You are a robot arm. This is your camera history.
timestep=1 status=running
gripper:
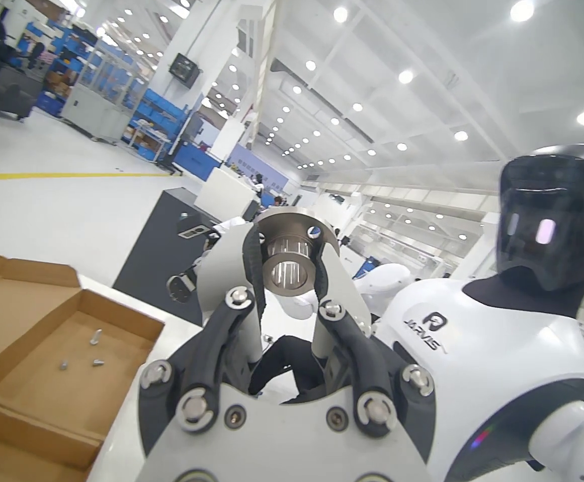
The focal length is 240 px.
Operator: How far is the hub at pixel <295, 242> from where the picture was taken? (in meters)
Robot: 0.13 m
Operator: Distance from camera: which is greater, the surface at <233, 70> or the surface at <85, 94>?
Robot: the surface at <233, 70>
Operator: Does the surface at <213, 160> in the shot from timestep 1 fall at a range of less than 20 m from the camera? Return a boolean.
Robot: true
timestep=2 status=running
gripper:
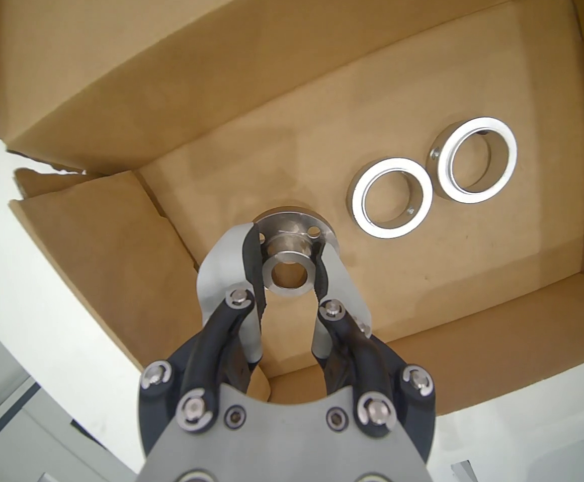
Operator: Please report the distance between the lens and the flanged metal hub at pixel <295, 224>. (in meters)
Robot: 0.13 m
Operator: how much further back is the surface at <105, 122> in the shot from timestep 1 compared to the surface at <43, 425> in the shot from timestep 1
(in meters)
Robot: 4.56 m
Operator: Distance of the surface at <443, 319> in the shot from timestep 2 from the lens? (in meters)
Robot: 0.19 m
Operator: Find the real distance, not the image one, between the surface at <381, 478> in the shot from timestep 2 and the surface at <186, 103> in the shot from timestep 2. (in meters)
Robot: 0.15 m
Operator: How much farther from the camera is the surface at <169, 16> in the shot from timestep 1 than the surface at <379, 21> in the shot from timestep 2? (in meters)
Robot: 5.65 m
